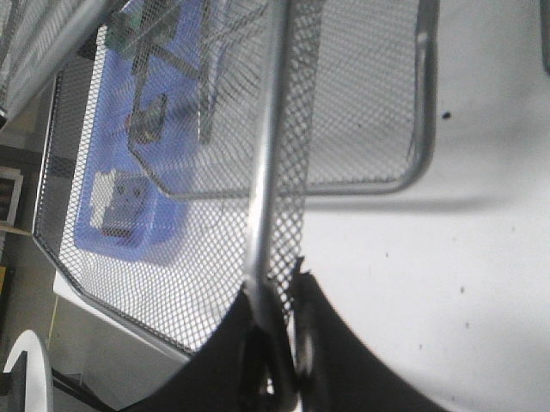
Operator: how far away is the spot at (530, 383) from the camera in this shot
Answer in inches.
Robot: 6.2 in.
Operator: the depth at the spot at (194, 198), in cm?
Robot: 23.3 cm.
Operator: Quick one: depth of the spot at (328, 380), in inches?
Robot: 2.7 in.
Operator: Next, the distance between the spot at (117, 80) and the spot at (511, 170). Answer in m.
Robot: 0.237 m.
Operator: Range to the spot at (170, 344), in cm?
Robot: 20.5 cm.
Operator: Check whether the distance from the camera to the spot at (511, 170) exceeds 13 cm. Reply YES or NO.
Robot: YES.
